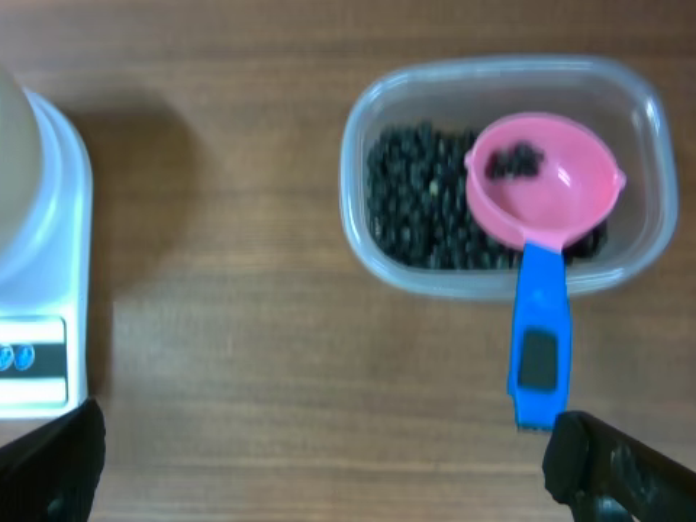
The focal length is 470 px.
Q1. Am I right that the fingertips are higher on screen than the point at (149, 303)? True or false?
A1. false

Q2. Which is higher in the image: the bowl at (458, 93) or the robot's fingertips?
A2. the bowl at (458, 93)

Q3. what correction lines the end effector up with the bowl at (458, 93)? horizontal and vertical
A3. right 0.066 m and up 0.048 m

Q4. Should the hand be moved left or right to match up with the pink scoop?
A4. right

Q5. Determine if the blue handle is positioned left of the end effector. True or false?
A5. false

